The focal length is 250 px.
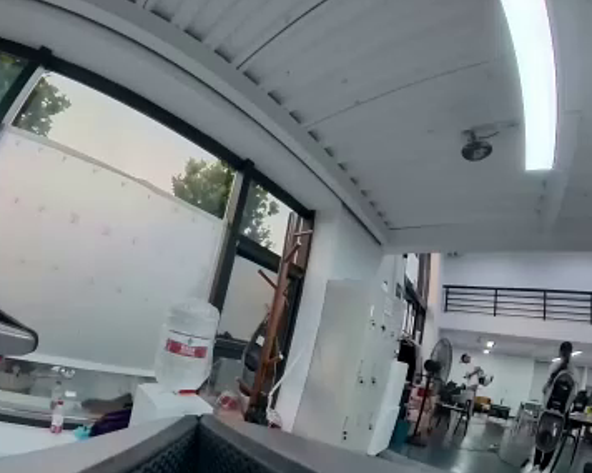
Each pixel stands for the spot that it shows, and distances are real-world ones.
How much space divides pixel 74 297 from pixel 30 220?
51.0 cm

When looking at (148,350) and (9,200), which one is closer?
(9,200)

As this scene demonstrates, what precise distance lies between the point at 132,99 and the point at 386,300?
100.69 inches

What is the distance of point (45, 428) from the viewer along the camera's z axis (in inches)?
24.22

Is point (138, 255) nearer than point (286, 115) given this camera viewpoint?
Yes

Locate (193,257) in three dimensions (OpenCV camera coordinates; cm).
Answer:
(-70.2, 12.9, 166.4)

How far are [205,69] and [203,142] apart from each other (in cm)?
55.2

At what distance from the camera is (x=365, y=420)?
1.937 m

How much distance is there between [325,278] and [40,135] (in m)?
2.388

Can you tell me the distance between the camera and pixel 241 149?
2.034m

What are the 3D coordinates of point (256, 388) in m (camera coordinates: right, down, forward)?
(-0.106, 0.513, 0.757)

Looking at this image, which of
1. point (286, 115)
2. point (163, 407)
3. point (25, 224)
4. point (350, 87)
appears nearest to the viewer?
point (163, 407)

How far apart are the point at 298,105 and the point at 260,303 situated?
166.1 centimetres

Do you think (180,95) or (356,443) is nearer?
(180,95)

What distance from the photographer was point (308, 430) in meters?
1.710

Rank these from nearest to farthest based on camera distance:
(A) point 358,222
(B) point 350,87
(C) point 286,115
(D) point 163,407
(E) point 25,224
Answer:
1. (D) point 163,407
2. (E) point 25,224
3. (B) point 350,87
4. (C) point 286,115
5. (A) point 358,222

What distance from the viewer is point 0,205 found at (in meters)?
0.757

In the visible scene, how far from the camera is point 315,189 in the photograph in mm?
2451

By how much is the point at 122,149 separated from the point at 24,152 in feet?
2.012

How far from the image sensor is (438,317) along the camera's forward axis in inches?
223.04

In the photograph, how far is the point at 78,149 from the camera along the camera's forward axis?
1158 millimetres

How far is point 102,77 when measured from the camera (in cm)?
130.6

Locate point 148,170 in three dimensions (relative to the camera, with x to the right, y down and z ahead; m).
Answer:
(-0.936, -0.487, 1.507)
